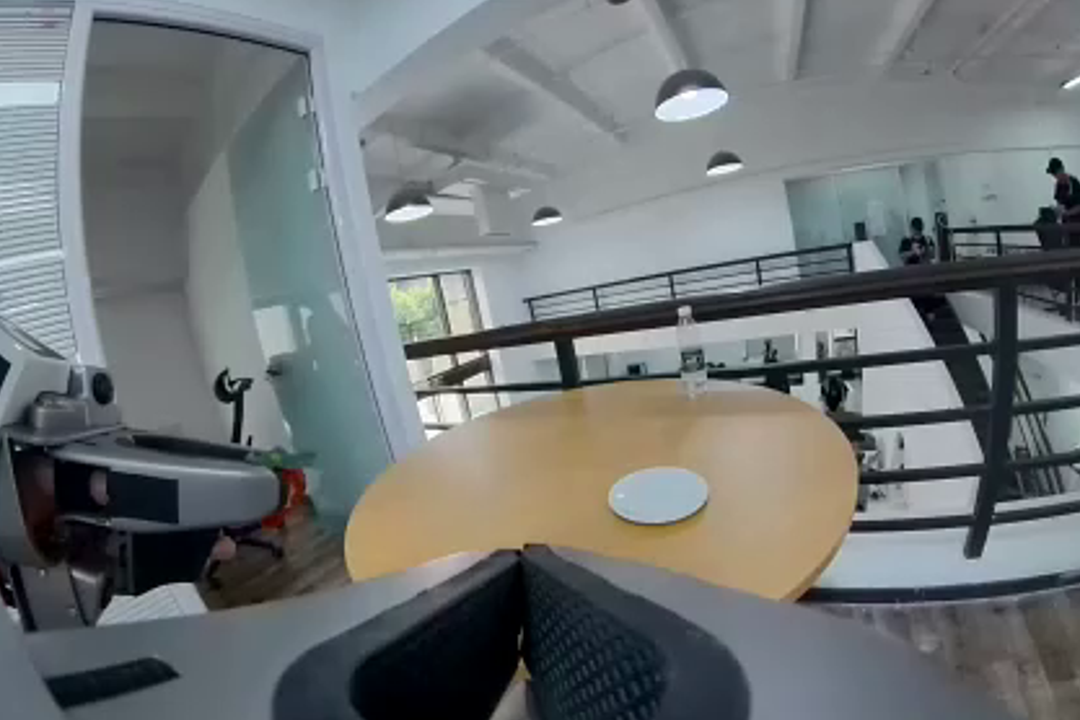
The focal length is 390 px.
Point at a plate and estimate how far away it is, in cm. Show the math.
Position in the image: (659, 498)
Edges: (609, 497), (708, 497)
Span in the image = 708 - 609 = 99 px
Real span ~ 15.0 cm
Distance from the camera = focal length * real span / span in the image = 390 * 15.0 / 99 = 59.1 cm
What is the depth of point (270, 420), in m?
2.03
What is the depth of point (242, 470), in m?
0.15
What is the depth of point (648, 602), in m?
0.07
